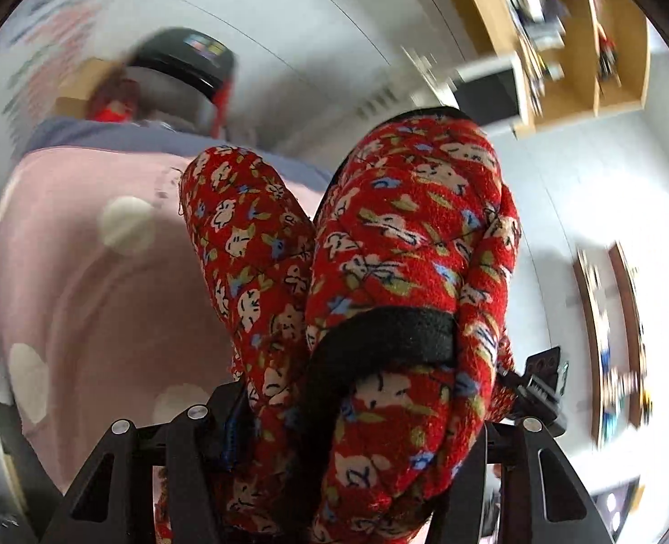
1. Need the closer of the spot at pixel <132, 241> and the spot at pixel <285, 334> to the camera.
The spot at pixel <285, 334>
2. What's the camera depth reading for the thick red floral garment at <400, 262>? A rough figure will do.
7 cm
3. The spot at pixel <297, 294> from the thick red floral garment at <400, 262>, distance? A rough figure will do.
4 cm
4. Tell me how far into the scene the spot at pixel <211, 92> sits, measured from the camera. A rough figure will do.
66 cm
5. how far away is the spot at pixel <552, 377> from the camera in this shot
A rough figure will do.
24 cm
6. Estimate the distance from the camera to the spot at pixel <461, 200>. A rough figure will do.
8 cm
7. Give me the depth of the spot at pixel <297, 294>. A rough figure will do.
9 cm
